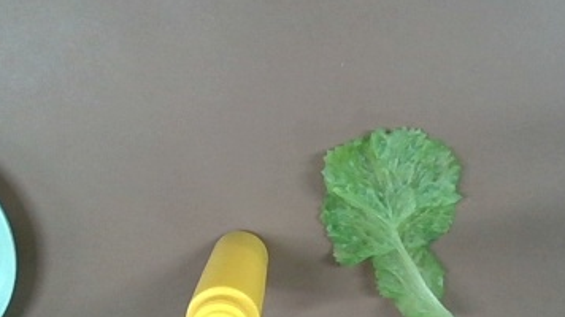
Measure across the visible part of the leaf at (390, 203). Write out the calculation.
True size ≈ 13.7 cm
Edge pixels: (387, 296), (393, 130)
Apparent size = √((393 - 387)² + (296 - 130)²) = 166 px
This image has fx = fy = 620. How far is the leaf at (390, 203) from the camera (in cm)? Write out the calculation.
Distance from the camera = focal length · true size / apparent size = 620 · 13.7 / 166 = 51.2 cm
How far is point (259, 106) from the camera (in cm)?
49.7
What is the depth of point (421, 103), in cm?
49.1
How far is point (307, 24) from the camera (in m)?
0.481
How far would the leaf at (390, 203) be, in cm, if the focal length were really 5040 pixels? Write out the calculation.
Distance from the camera = focal length · true size / apparent size = 5040 · 13.7 / 166 = 416.0 cm
